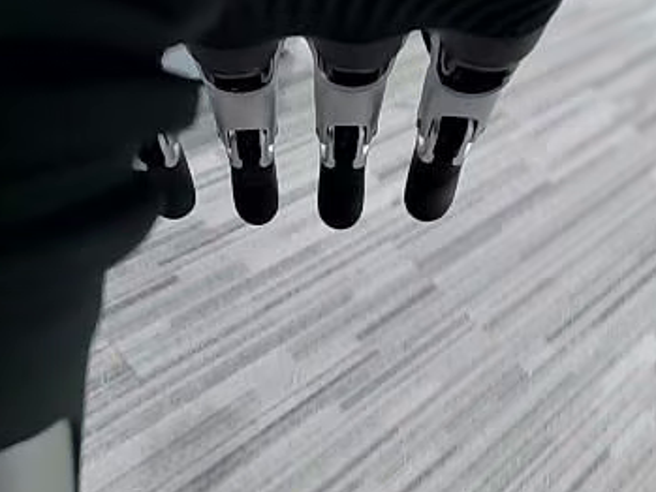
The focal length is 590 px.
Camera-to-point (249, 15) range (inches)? ~3.7 inches
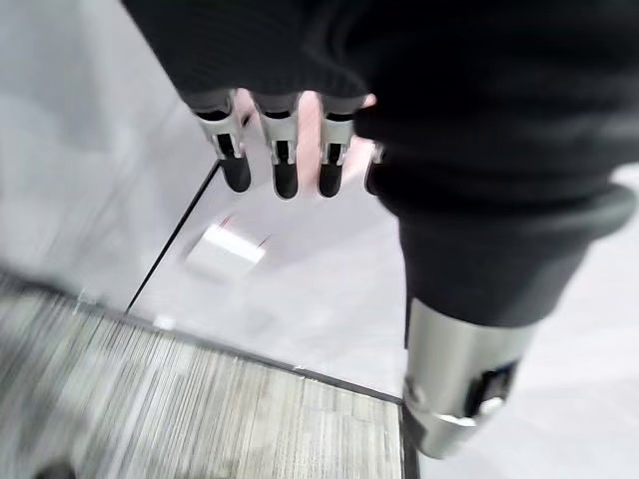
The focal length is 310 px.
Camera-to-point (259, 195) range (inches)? ~14.2 inches
